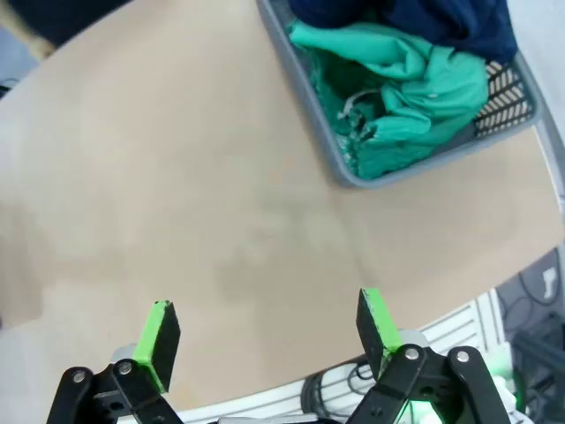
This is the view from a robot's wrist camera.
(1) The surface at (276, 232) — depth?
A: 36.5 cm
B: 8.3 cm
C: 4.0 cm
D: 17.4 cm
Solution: A
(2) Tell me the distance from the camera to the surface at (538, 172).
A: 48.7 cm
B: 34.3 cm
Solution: B
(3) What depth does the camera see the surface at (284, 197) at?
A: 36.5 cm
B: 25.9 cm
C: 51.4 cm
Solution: A
